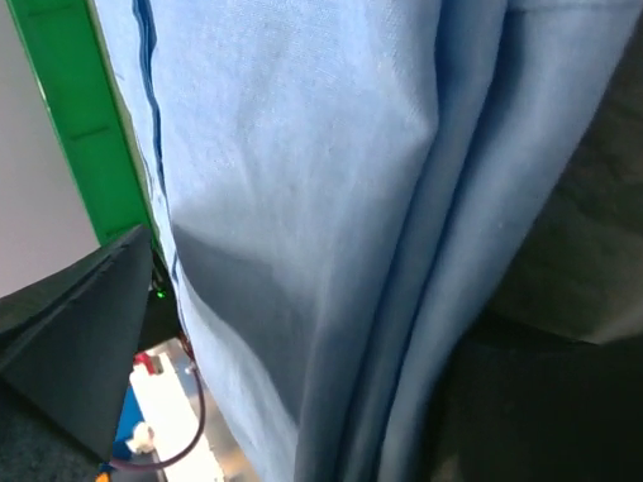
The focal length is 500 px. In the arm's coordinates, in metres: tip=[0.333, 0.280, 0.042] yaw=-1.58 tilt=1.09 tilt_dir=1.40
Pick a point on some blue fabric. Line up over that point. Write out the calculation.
Blue fabric: pixel (362, 63)
Going straight down, the gripper lands at: (246, 237)
Gap right in the image ≈ 0.037 m
Gap up in the image ≈ 0.075 m
Image right, in the arm's axes = (cos(yaw), sin(yaw)) = (cos(-1.58), sin(-1.58)) = (-0.009, -1.000)
Image up, in the arm's axes = (-sin(yaw), cos(yaw)) = (1.000, -0.009)
Move = gap right × image right + gap up × image up = 0.037 × (-0.009, -1.000) + 0.075 × (1.000, -0.009) = (0.075, -0.038) m
Goal = tip + move = (0.333, 0.280) + (0.075, -0.038) = (0.408, 0.242) m
Distance to move = √(0.075² + (-0.038)²) = 0.084 m
Lined up before moving (within 0.02 m)? 0.084 ≥ 0.02, so no
